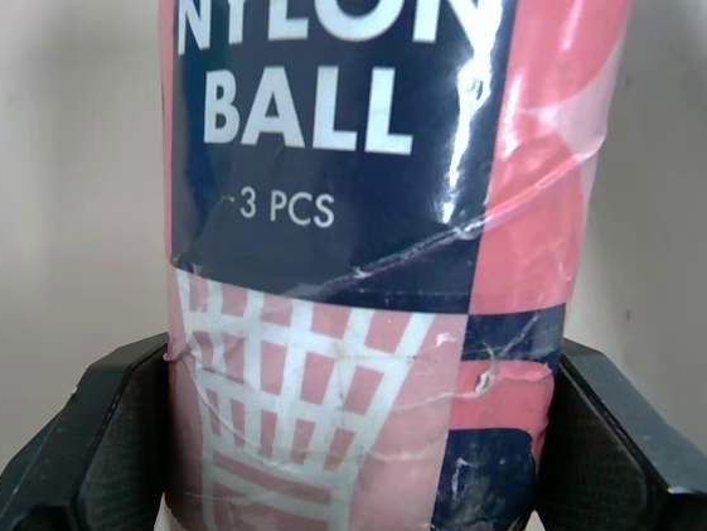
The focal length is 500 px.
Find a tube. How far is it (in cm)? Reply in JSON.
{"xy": [342, 254], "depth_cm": 5.9}
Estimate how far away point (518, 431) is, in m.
0.066
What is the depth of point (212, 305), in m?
0.065
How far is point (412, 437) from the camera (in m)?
0.061
